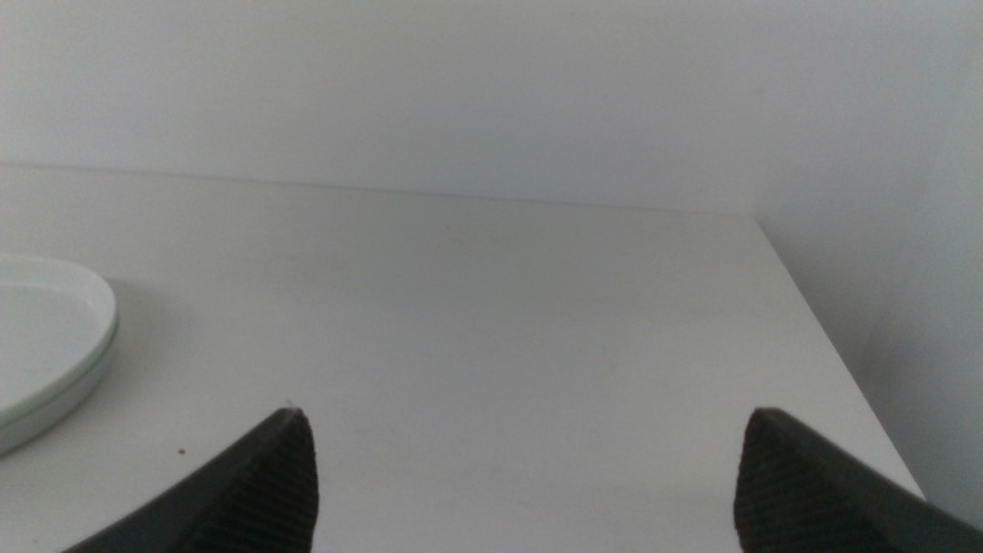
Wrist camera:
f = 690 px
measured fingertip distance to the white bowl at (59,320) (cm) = 40
